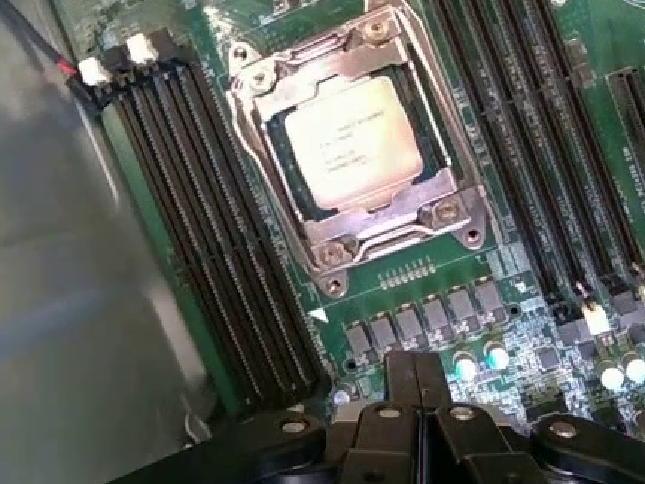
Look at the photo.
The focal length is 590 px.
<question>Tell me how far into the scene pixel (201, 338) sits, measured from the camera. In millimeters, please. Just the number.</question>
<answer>244</answer>
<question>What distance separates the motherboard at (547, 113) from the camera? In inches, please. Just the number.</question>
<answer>7.7</answer>
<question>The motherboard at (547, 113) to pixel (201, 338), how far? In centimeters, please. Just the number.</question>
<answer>15.9</answer>
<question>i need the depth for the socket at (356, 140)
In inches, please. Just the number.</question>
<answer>8.2</answer>
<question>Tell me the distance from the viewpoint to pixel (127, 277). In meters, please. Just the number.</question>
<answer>0.225</answer>
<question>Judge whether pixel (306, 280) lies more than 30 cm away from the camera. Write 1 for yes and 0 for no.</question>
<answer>0</answer>
